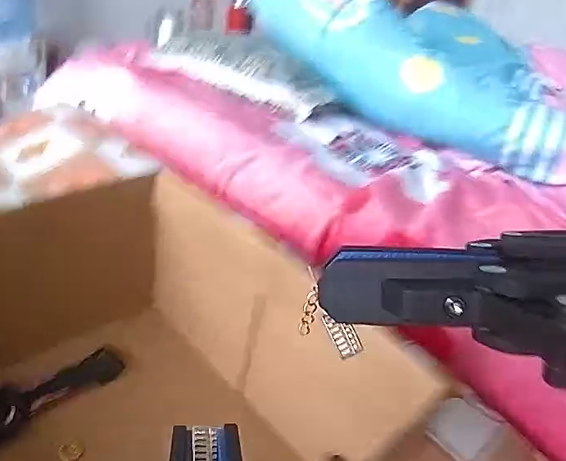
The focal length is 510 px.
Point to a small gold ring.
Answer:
(69, 450)

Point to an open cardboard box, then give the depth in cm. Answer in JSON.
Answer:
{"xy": [219, 280], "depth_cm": 28.7}

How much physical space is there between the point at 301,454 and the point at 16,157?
0.477 meters

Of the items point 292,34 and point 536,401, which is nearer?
point 536,401

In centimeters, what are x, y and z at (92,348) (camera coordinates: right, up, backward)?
(-12.7, -7.7, -31.1)

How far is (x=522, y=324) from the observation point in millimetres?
96

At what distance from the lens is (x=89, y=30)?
197.2cm

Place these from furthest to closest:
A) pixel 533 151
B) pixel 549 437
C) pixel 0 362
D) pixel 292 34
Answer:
pixel 292 34, pixel 533 151, pixel 549 437, pixel 0 362

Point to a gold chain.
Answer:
(337, 334)

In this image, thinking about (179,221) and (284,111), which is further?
(284,111)

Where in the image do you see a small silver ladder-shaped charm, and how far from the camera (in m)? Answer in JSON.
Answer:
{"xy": [204, 450], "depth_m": 0.104}

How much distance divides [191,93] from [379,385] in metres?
0.518

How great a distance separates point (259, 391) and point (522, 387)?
20.9 cm

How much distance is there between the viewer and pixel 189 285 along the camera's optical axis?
1.019 feet

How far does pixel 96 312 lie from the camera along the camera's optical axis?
0.321 m

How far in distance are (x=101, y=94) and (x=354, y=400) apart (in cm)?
58.4

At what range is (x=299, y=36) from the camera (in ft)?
2.487

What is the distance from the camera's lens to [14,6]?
4.915ft

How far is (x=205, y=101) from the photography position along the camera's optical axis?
0.625 meters

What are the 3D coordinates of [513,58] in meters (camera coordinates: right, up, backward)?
(0.540, 0.411, -1.033)

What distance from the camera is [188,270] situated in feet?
1.010
